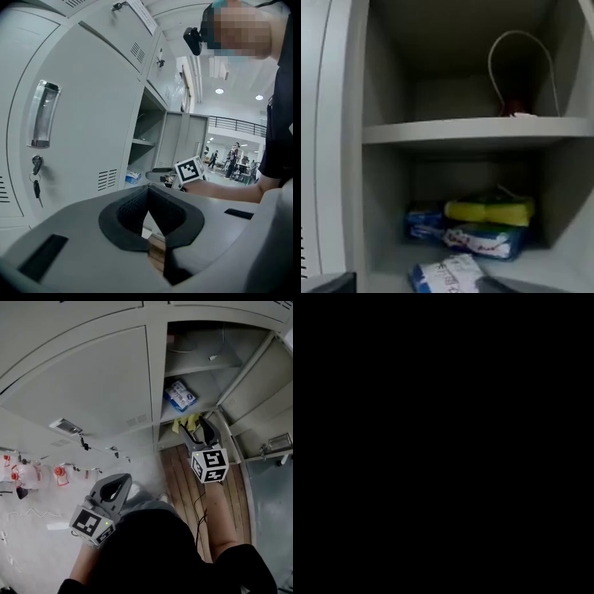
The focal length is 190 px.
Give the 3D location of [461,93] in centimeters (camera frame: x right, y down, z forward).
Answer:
(4.4, -16.0, 59.8)

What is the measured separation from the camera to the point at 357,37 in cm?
19.1

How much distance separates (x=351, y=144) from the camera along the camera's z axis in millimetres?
174

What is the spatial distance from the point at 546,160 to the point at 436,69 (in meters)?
0.374

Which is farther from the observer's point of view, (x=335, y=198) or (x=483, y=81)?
(x=483, y=81)

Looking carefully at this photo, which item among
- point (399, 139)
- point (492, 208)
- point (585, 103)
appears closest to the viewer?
point (399, 139)

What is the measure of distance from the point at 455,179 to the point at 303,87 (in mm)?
455

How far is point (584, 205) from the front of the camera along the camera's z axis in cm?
26.4

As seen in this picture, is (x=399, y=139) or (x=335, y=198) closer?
(x=335, y=198)

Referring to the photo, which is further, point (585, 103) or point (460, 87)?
point (460, 87)

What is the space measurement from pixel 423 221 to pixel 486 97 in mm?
397

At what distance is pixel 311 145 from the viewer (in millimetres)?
162

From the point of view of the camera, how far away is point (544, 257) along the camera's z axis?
314 mm

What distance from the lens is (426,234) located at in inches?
16.71

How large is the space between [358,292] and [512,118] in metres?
0.245

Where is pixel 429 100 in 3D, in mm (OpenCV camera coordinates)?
(-53, -143, 601)

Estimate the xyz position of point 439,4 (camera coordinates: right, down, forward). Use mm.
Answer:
(-5, -236, 299)

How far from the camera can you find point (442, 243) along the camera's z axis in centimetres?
40.0

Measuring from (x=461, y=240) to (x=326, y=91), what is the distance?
0.335 meters

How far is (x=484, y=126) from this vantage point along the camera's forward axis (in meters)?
0.209

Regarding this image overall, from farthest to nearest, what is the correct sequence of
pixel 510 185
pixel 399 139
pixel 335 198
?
1. pixel 510 185
2. pixel 399 139
3. pixel 335 198

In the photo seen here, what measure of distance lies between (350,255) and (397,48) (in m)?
0.431

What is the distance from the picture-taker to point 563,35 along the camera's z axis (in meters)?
0.301
